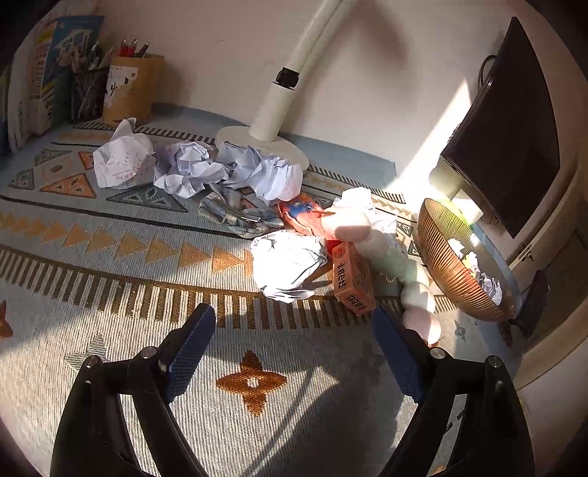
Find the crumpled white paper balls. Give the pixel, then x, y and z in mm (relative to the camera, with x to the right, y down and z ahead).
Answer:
(191, 173), at (-94, -68, 190)

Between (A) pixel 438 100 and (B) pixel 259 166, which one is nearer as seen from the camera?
(B) pixel 259 166

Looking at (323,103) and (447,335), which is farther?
(323,103)

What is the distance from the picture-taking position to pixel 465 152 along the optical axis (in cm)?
38.1

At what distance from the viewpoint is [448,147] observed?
1.247 ft

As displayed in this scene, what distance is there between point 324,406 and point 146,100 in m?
0.44

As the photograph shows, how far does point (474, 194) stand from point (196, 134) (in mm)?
859

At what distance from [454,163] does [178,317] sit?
0.58m

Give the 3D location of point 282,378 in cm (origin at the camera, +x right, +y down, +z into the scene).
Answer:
(-0.6, 8.6, 12.7)

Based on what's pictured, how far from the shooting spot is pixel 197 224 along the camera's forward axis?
188 mm

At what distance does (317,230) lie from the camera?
0.23 m

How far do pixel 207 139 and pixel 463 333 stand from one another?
49.1 centimetres

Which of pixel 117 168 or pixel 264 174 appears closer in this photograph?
pixel 117 168

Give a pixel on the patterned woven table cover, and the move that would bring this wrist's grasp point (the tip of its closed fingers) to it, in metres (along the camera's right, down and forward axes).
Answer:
[110,257], offset (-0.133, -0.026, -0.003)

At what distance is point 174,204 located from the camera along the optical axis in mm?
192

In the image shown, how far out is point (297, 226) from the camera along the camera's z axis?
0.756 feet

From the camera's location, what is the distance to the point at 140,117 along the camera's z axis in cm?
25.9

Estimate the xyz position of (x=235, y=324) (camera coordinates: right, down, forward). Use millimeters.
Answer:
(-38, 53, 142)

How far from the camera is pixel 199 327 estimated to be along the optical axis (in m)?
0.09
